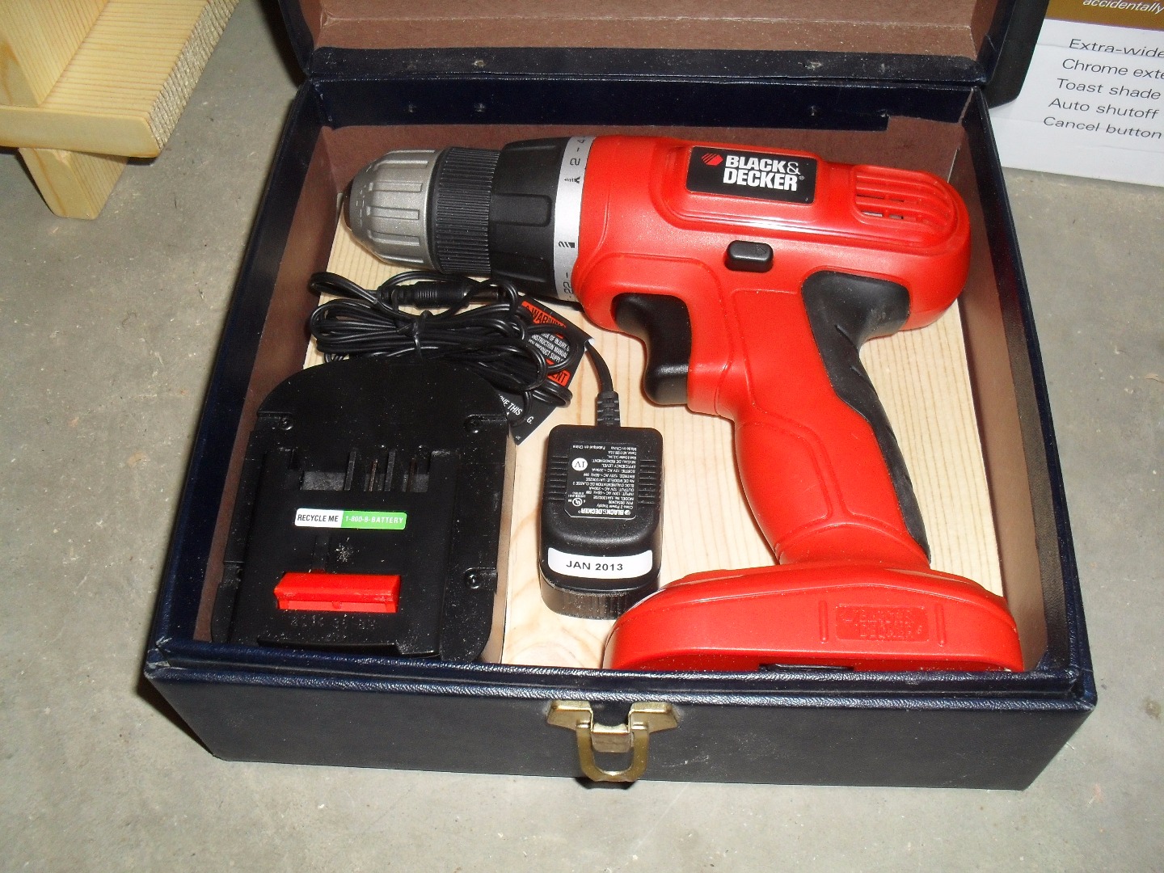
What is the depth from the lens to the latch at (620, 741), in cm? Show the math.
Opposite edges: (547, 722), (677, 723)
Physical size across the line of sight ≈ 3.5 cm
Size in the image = √((677 − 547)² + (723 − 722)²) = 130 px
Focal length ≈ 1180 px
Distance = focal length × physical size / size in the image = 1180 × 3.5 / 130 = 31.8 cm
